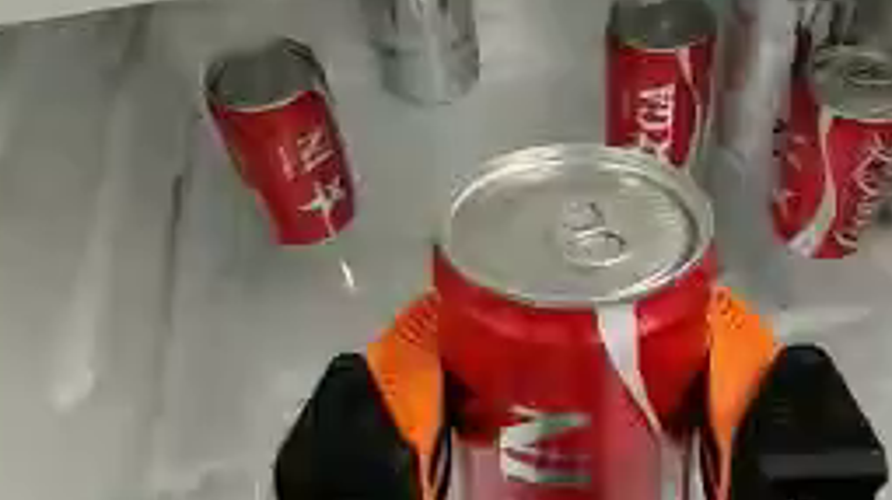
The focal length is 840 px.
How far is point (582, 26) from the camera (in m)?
0.579
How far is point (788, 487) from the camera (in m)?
0.128
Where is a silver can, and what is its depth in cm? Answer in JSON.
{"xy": [425, 29], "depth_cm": 49.7}
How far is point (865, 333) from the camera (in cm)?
42.3
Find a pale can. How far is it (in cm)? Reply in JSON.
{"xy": [788, 5], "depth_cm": 40.1}
